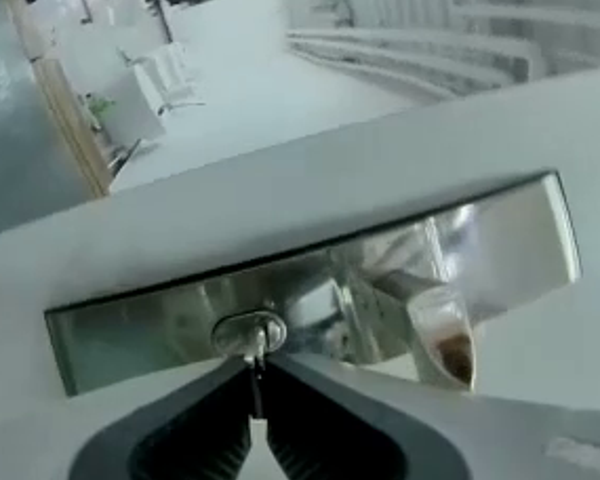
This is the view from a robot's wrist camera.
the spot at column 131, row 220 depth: 0.184 metres
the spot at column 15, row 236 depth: 0.180 metres
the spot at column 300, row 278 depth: 0.181 metres
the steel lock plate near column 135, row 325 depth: 0.176 metres
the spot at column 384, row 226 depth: 0.187 metres
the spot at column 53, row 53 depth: 1.488 metres
